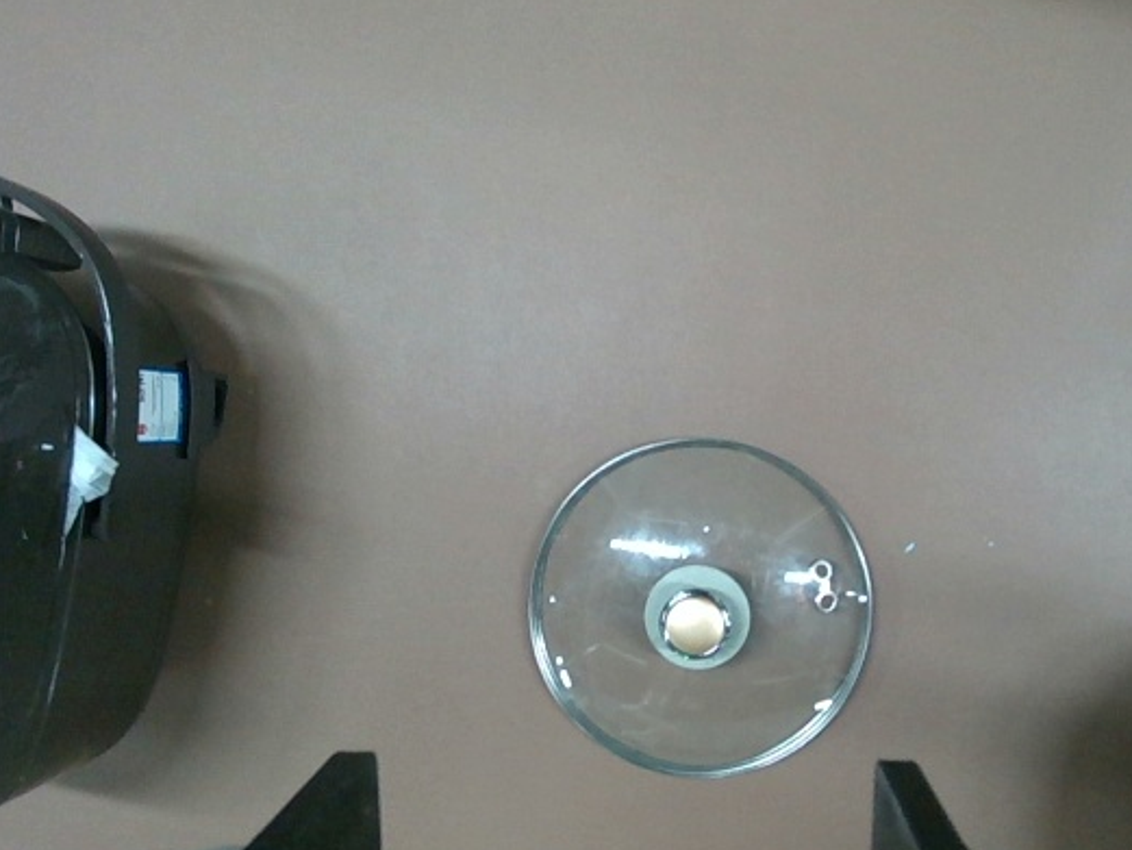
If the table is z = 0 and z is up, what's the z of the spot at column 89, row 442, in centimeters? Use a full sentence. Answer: Relative to the table, the height of the spot at column 89, row 442 is 15.4 centimetres.
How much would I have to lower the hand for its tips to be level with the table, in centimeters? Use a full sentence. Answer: The tool tip's height over the table is 43.3 centimetres.
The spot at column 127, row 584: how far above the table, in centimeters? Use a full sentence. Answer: Relative to the table, the height of the spot at column 127, row 584 is 10.0 centimetres.
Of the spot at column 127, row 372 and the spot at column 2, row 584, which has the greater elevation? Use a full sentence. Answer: Of the spot at column 127, row 372 and the spot at column 2, row 584, the spot at column 2, row 584 is higher.
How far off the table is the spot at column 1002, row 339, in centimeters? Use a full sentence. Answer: The spot at column 1002, row 339 is 0.0 centimetres above the table.
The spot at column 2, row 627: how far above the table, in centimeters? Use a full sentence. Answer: The spot at column 2, row 627 is 17.8 centimetres above the table.
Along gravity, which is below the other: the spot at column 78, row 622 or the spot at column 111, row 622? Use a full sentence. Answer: Of the spot at column 78, row 622 and the spot at column 111, row 622, the spot at column 111, row 622 is lower.
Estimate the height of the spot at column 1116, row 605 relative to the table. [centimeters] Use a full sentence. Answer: Relative to the table, the height of the spot at column 1116, row 605 is 0.0 centimetres.
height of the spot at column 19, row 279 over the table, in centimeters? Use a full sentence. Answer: Measured up from the table, the spot at column 19, row 279 is at 14.7 centimetres.
